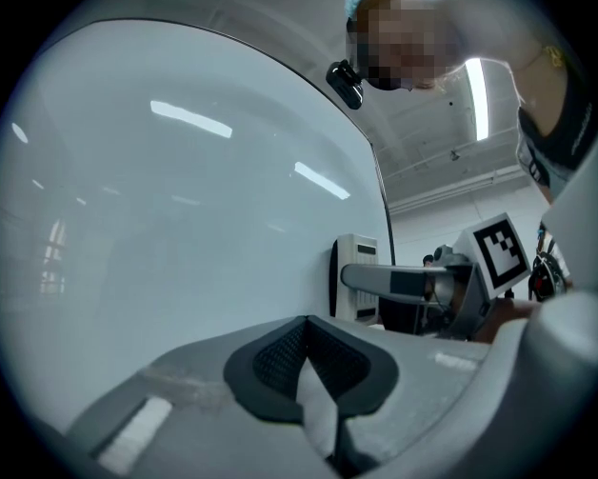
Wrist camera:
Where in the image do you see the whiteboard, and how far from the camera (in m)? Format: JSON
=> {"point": [165, 232], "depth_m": 0.096}
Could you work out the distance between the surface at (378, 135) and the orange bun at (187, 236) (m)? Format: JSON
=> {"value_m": null}
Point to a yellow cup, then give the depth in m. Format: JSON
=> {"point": null, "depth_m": null}
